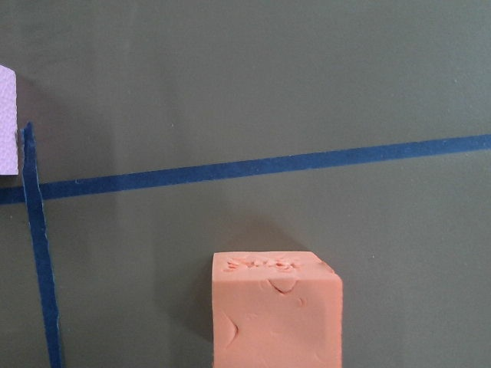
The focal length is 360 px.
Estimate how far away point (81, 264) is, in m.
0.214
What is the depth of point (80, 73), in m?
0.209
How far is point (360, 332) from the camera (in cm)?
22.9
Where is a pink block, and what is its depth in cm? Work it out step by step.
Position in the image: (278, 299)
Edge pixels: (212, 309), (341, 309)
Size in pixels = 341 − 212 = 129 px
Actual size ≈ 5.9 cm
Depth = focal length × actual size ÷ size in pixels = 360 × 5.9 ÷ 129 = 16.5 cm
